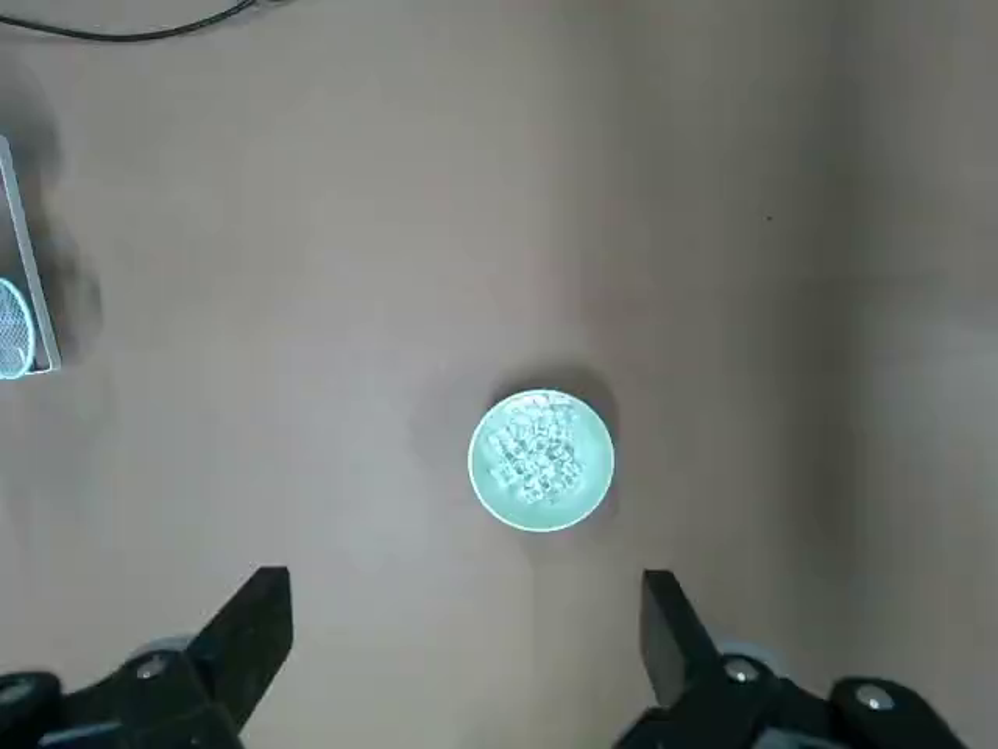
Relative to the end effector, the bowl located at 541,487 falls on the right.
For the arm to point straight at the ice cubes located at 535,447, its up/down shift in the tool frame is 2.6 inches down.
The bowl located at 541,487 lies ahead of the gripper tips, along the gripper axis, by 17.0 inches.
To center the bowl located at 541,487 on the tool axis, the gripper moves 1.6 inches right and 4.2 inches down.
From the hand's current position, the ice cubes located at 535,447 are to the right.
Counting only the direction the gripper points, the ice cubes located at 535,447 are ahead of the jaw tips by 17.1 inches.
